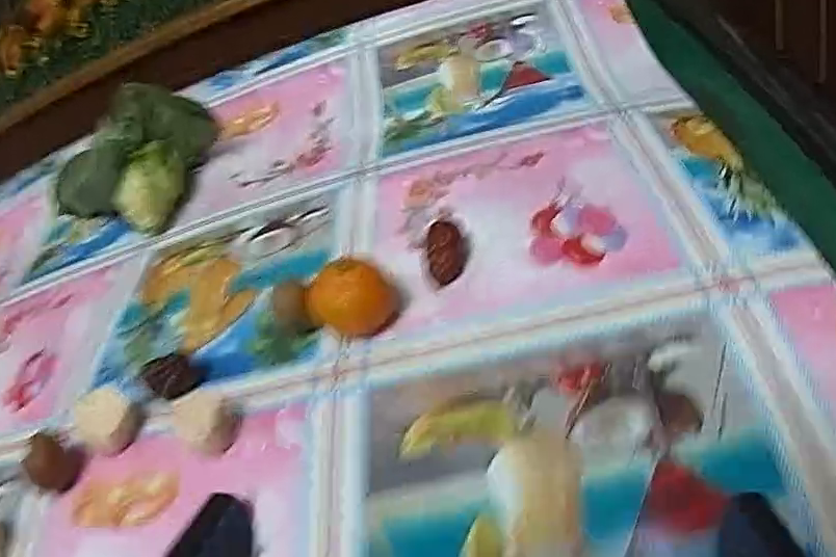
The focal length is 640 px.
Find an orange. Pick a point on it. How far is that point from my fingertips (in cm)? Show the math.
Where the fingertips would meet: at (487, 506), depth ≈ 12.9 cm
Orange: at (354, 298), depth ≈ 22.6 cm
Forward = object depth - fingertip depth = 22.6 - 12.9 = 9.7 cm
Right of the fingertips ≈ -4.7 cm
Down from the fingertips ≈ -4.8 cm
Straight-line distance = √(forward² + right² + down²) = √(9.7² + (-4.7)² + (-4.8)²) = 11.8 cm
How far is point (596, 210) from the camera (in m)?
0.26
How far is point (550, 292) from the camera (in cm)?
23.2
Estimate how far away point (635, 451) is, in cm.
17.7
